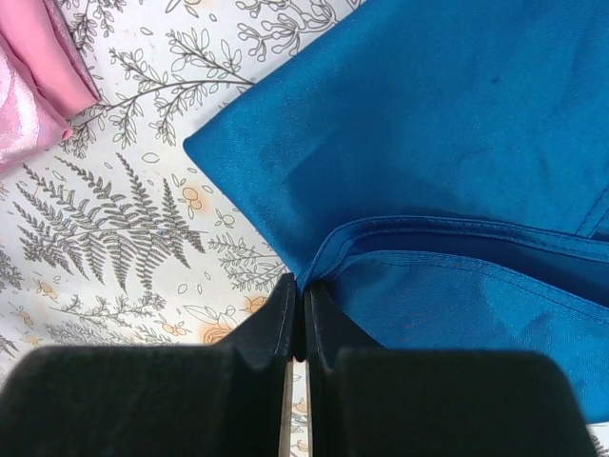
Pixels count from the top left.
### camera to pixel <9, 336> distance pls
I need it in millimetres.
approximately 354 mm

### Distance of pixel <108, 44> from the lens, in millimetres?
approximately 164 mm

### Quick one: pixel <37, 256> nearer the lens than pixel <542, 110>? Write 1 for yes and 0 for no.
0

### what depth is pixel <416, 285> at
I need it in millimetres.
approximately 176 mm

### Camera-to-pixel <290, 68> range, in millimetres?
approximately 143 mm

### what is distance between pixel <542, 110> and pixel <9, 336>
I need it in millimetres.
approximately 454 mm

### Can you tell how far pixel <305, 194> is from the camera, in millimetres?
approximately 167 mm

